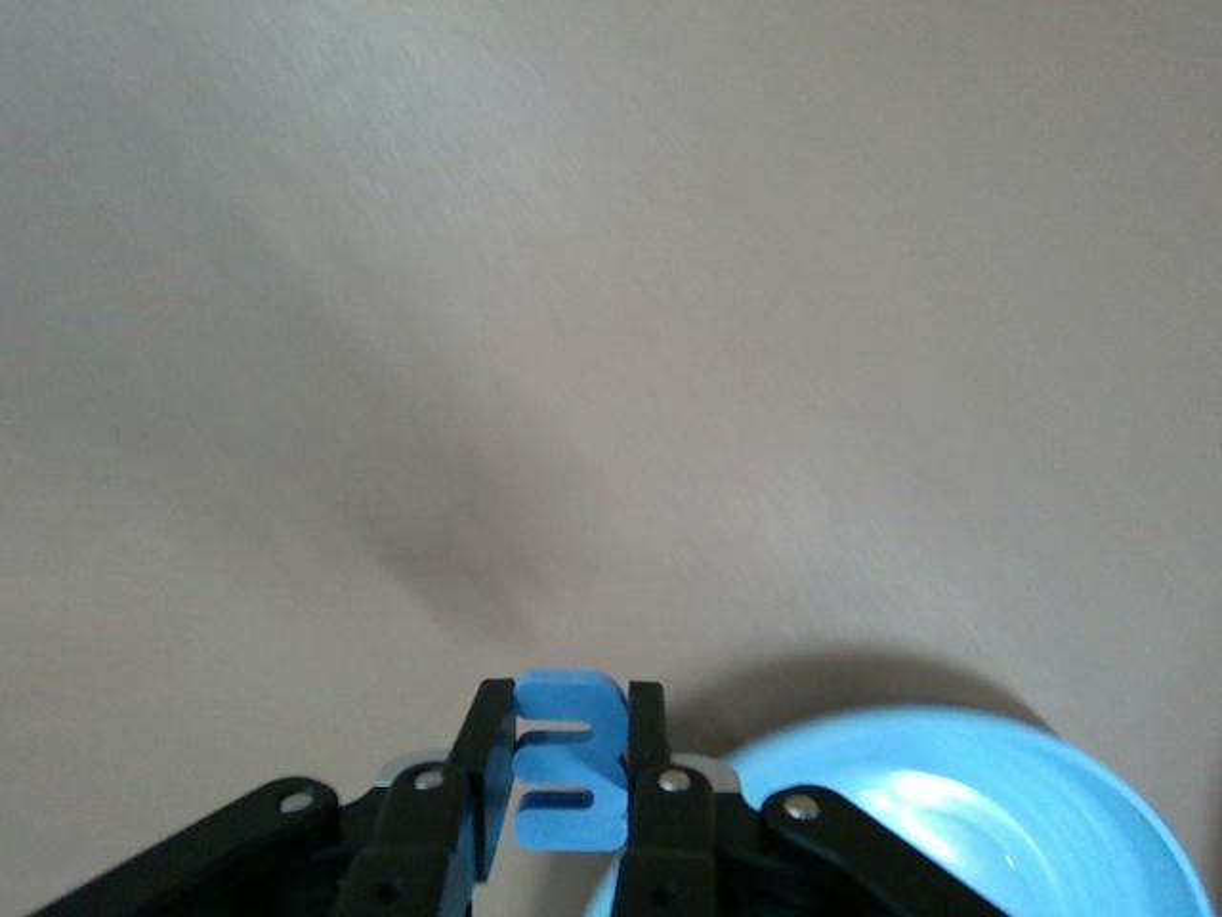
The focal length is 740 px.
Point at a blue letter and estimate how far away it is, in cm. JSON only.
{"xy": [569, 767], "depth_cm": 14.6}
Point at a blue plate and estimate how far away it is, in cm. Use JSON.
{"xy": [993, 824], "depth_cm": 23.4}
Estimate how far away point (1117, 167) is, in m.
0.221
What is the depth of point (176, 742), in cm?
22.3
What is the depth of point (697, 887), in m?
0.089
